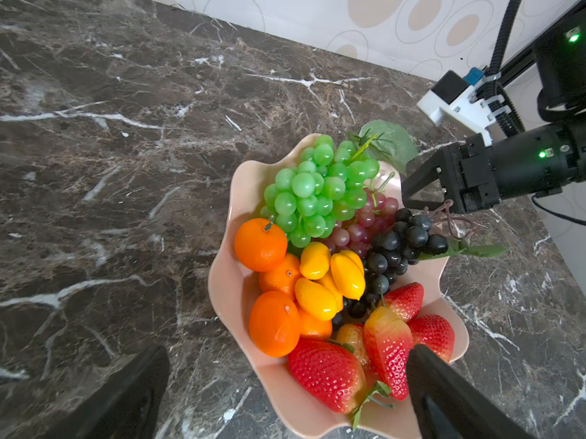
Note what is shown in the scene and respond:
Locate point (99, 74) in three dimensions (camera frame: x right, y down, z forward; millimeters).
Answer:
(-214, -149, 264)

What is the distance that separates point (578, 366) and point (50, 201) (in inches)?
28.07

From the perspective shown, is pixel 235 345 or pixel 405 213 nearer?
pixel 235 345

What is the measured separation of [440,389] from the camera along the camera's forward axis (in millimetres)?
76

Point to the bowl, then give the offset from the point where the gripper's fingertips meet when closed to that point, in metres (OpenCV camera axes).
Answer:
(233, 281), offset (-0.046, -0.003, 0.109)

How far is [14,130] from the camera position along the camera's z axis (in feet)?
0.699

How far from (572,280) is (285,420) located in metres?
0.633

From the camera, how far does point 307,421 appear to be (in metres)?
0.171

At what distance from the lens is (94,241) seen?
0.673 feet

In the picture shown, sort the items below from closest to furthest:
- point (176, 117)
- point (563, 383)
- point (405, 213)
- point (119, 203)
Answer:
point (119, 203)
point (405, 213)
point (176, 117)
point (563, 383)

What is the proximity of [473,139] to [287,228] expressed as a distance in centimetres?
19.3

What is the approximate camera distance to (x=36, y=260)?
0.186 m

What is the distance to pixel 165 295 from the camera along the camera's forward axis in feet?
0.692

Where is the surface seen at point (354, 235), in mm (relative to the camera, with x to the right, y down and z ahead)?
(63, 16, 254)

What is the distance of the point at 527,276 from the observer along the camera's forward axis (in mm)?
431

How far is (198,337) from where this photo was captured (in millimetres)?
209

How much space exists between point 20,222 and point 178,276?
12.6 cm

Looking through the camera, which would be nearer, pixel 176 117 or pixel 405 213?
pixel 405 213
